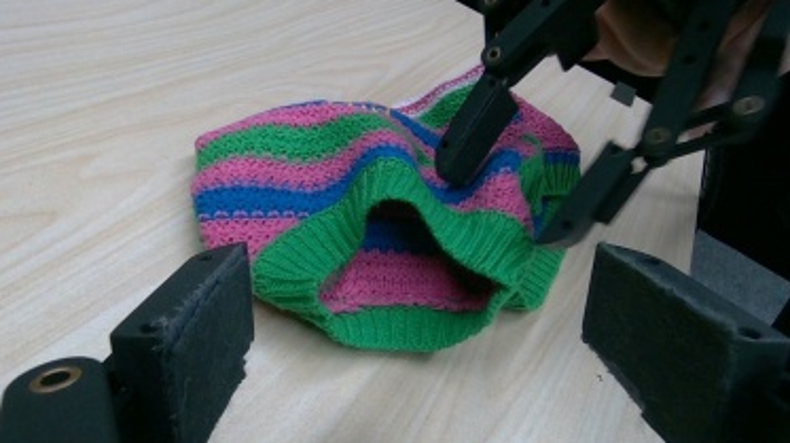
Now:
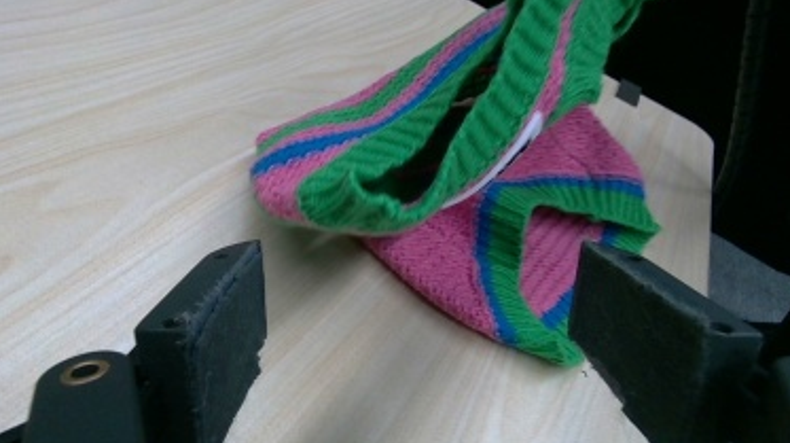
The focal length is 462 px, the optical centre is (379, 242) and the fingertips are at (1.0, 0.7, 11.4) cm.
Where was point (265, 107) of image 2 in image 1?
[277, 98]
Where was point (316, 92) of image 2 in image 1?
[324, 86]
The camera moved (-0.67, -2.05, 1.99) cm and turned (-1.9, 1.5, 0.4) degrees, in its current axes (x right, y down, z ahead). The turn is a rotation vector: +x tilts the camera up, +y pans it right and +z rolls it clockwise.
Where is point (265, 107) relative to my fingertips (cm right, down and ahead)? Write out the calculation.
Match in image 1: (277, 98)
Lens distortion: small
Corrected for the turn = (277, 98) rotated by (1.9, -1.5, -0.4) degrees = (262, 81)
Parallax in y = 81 - 107 = -26 px
Pixels from centre = 81 - 242 = -161 px
Depth = (focal length * move down - pixels from centre * move ahead) / parallax = (462 * (-2.05) - (-161) * 1.99) / (-26) = (-947.1 - (-320.39)) / (-26) = -626.71 / (-26) = 24.1 cm
Right of the camera = (x - centre x) * depth / focal length = (265 - 379) * 24.1 / 462 = -5.9 cm
Down from the camera = (y - centre y) * depth / focal length = (107 - 242) * 24.1 / 462 = -7.0 cm
Offset = (right, down, depth) - fingertips = (-5.9, -7.0, 24.1) - (1.0, 0.7, 11.4) = (-6.9, -7.7, 12.7) cm
Between the fingers? no
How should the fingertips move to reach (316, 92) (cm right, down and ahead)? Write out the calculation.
Match in image 1: (324, 86)
Lens distortion: small
Corrected for the turn = (324, 86) rotated by (1.9, -1.5, -0.4) degrees = (310, 69)
Parallax in y = 69 - 92 = -23 px
Pixels from centre = 69 - 242 = -173 px
Depth = (focal length * move down - pixels from centre * move ahead) / parallax = (462 * (-2.05) - (-173) * 1.99) / (-23) = (-947.1 - (-344.27)) / (-23) = -602.83 / (-23) = 26.2 cm
Right of the camera = (x - centre x) * depth / focal length = (316 - 379) * 26.2 / 462 = -3.6 cm
Down from the camera = (y - centre y) * depth / focal length = (92 - 242) * 26.2 / 462 = -8.5 cm
Offset = (right, down, depth) - fingertips = (-3.6, -8.5, 26.2) - (1.0, 0.7, 11.4) = (-4.6, -9.2, 14.8) cm
Between the fingers? no
